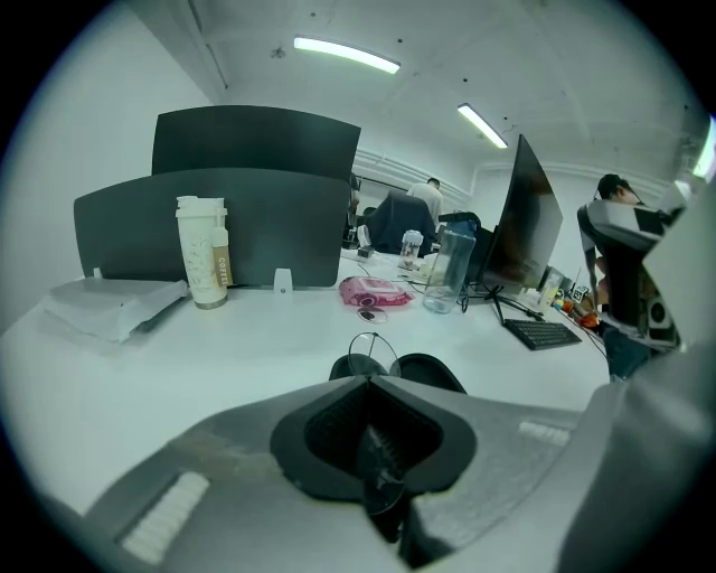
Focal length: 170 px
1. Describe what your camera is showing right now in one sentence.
A gripper is held over a white office desk with a few items on it, while people are visible further back in the room.
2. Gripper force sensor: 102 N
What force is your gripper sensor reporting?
My gripper force sensor is reporting 102 N.
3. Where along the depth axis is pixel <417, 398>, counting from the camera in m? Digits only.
0.074
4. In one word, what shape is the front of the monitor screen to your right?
Rectangular
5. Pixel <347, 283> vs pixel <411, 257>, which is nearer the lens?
pixel <347, 283>
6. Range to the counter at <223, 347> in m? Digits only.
0.191
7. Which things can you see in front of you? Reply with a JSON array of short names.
["white table", "dark divider panels", "white cup with a lid", "clear plastic bottle", "pink packet", "monitor", "keyboard", "flat white package", "glasses", "chair", "people", "ceiling lights"]
